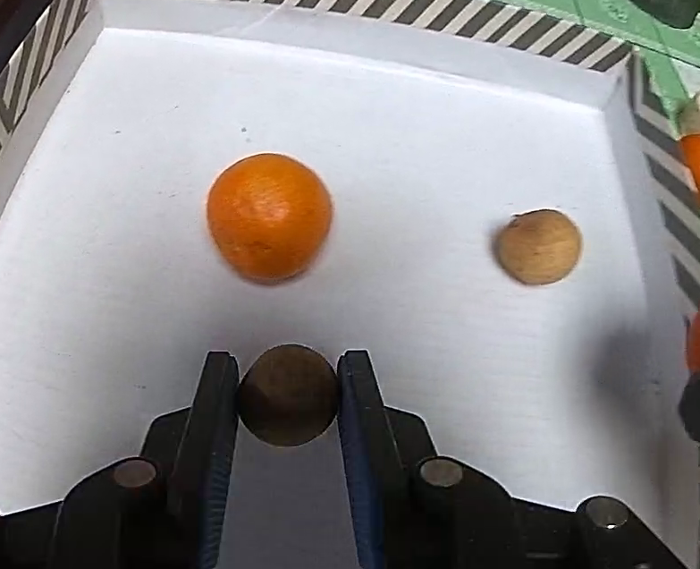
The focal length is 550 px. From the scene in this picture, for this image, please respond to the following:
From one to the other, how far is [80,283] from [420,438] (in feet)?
0.351

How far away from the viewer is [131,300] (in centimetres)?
14.7

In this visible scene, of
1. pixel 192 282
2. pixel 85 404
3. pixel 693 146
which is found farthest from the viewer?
pixel 693 146

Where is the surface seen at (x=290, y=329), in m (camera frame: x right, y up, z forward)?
(-0.016, -0.013, 0.152)

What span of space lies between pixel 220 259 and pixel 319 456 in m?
0.063

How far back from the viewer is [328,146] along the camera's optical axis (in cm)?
18.3

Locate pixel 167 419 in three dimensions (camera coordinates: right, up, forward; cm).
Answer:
(-3.4, -2.6, 9.7)

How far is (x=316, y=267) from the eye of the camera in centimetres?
16.2

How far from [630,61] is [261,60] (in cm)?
15.0

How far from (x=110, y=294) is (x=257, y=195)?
0.173ft

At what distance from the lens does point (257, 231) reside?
5.42 inches

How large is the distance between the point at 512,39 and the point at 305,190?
4.57 inches

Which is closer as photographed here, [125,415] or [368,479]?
[368,479]

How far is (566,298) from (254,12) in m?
0.154

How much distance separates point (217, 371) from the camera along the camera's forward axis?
11.0 centimetres

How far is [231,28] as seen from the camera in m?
0.196

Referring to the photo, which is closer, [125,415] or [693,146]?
[125,415]

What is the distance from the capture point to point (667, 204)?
0.167 m

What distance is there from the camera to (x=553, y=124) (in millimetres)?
206

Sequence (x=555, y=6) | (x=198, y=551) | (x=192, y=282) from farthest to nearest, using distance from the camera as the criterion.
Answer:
(x=555, y=6) > (x=192, y=282) > (x=198, y=551)

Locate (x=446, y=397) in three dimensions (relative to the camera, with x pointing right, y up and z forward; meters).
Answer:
(0.027, -0.032, 0.150)

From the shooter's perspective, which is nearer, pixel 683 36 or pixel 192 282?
pixel 192 282

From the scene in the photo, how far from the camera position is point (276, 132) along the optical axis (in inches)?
7.17
